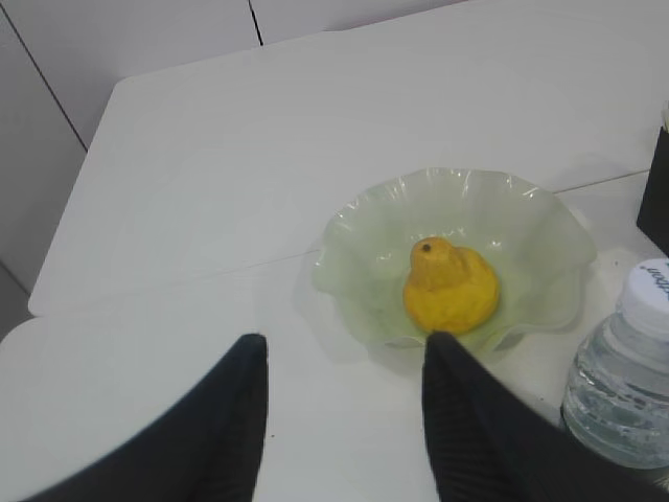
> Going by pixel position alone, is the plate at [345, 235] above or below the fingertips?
above
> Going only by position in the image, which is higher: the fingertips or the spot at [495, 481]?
the fingertips
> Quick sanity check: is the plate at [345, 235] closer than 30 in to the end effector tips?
yes
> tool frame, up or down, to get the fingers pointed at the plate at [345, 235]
down
